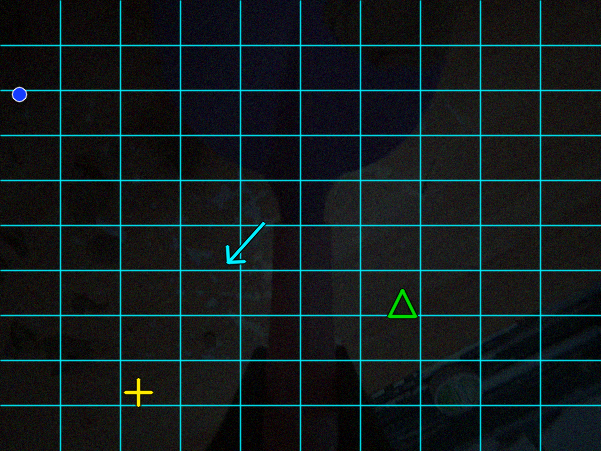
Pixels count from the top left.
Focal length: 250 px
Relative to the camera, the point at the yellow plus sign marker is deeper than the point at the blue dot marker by 7.8 centimeters.
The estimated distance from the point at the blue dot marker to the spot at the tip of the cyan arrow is 14.5 centimeters.
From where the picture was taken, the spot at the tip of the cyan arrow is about 17.8 centimeters away.
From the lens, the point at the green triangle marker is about 20.3 centimeters away.
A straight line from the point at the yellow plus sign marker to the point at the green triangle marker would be 22.8 centimeters long.
